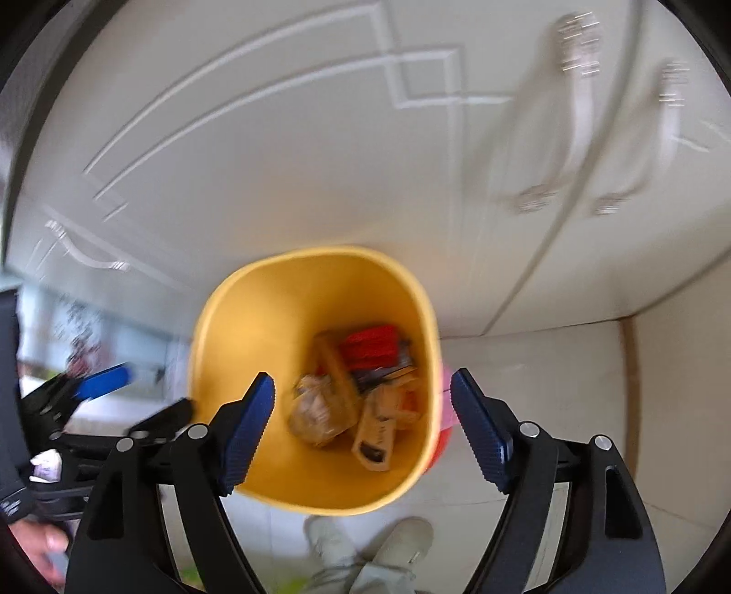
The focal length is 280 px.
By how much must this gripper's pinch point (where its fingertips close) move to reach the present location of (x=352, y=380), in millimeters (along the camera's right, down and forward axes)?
(-18, 69, 229)

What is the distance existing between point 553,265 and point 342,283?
0.23m

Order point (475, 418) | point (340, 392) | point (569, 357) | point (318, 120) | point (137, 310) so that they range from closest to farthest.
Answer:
point (475, 418) < point (318, 120) < point (340, 392) < point (137, 310) < point (569, 357)

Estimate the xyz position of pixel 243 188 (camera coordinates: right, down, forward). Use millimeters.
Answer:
(-79, -73, 160)

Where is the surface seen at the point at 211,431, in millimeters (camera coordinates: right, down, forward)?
(-46, 40, 69)

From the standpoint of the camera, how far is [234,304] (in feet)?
0.86

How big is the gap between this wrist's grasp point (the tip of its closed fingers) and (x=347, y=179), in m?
0.11

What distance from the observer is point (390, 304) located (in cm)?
29.9

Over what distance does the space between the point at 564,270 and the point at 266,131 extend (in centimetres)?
31.8

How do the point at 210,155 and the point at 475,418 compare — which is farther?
the point at 210,155

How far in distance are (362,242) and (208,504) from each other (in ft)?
0.69

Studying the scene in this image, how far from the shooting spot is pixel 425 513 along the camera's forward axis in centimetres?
51.9

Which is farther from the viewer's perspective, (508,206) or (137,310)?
(137,310)

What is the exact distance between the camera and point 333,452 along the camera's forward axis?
32.4 cm

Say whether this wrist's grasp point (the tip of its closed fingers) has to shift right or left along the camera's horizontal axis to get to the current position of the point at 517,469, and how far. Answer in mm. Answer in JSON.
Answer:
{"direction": "right", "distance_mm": 41}

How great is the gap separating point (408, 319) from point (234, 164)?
0.24m

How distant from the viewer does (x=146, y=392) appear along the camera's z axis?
0.68m

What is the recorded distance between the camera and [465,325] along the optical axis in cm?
50.4

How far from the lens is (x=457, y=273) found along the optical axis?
0.28m

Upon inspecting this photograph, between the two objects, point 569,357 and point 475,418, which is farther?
point 569,357

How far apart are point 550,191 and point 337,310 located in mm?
268

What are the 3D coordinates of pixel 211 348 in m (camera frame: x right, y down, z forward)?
(-0.150, 0.047, 0.243)

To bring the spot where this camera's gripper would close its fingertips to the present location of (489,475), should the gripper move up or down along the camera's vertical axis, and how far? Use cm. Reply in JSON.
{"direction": "down", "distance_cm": 1.8}

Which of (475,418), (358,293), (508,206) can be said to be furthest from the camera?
(358,293)

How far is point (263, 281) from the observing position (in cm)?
26.4

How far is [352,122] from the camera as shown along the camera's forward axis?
116 millimetres

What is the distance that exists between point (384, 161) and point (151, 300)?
18.56 inches
